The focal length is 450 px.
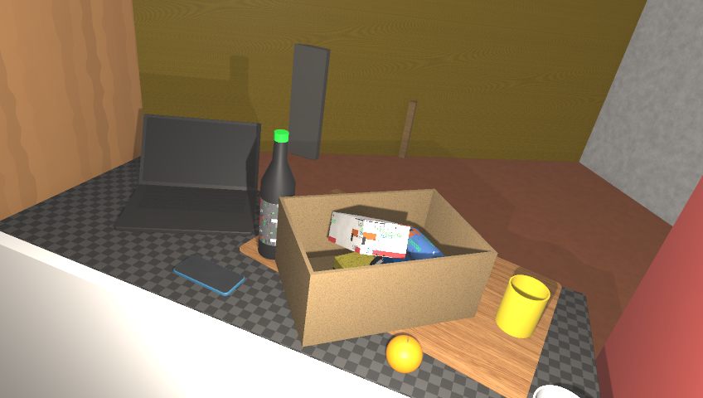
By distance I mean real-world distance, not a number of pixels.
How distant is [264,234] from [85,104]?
603mm

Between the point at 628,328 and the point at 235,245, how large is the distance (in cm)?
93.2

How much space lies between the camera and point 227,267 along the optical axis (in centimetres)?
100.1

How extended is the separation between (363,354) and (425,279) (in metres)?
0.18

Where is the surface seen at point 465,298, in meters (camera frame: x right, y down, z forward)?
(0.234, 0.205, 0.924)

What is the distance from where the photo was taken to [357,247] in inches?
33.49

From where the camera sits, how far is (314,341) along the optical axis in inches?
32.93

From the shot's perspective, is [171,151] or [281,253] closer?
[281,253]

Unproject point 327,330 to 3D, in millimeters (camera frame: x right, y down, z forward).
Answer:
(-45, 243, 833)

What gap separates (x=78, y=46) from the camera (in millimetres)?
1094

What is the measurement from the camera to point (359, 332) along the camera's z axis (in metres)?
0.87

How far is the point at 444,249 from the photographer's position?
1.05 metres

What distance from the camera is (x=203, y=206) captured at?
1.18 metres

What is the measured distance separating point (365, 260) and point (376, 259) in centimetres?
4.6

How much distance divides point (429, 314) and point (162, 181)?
0.81 meters

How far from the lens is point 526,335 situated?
0.93m

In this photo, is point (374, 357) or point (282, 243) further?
point (282, 243)

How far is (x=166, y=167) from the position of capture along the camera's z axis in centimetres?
124.6

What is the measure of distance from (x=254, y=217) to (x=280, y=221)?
236 mm

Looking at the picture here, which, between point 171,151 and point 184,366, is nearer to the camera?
point 184,366

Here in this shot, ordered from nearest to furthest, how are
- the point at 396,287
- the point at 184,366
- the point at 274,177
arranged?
the point at 184,366
the point at 396,287
the point at 274,177

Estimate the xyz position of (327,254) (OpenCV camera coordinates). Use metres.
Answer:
(-0.056, 0.134, 1.075)

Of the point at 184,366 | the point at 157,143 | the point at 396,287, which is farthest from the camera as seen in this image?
the point at 157,143
